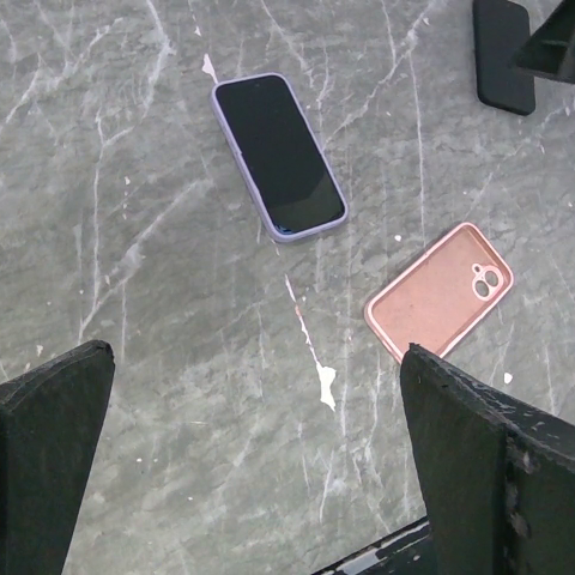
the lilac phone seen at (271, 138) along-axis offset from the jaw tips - 12 in
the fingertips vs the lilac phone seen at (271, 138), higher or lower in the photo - lower
